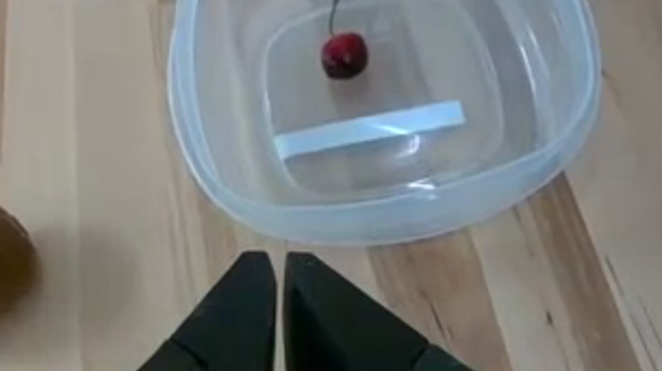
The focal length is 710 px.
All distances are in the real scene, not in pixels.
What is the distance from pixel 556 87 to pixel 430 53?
0.195ft

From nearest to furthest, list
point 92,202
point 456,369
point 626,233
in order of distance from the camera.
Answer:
1. point 456,369
2. point 626,233
3. point 92,202

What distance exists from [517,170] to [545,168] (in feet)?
0.036

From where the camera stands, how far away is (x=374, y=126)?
0.337 metres

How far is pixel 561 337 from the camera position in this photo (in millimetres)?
291

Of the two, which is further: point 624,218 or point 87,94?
point 87,94

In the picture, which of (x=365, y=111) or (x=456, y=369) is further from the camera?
(x=365, y=111)

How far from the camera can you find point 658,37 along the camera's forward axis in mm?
341

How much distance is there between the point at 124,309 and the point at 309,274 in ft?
0.791

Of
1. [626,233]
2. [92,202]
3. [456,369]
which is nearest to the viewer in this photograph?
[456,369]

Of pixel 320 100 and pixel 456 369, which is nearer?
pixel 456 369

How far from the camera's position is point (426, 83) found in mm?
345

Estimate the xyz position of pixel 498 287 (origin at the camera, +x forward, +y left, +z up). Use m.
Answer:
(0.301, -0.066, -0.042)

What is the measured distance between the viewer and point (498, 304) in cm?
29.8

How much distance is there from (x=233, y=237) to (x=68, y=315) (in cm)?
8.6

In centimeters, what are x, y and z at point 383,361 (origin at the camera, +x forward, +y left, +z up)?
(7.2, -0.5, -1.8)

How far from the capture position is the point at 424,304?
30.1 cm

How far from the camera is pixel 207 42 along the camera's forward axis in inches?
14.73

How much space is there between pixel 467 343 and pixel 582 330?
4.3 cm

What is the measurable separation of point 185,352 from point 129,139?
299 millimetres

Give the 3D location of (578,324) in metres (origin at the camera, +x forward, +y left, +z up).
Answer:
(0.292, -0.095, -0.054)

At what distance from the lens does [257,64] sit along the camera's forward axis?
363mm

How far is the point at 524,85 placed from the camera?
1.112ft
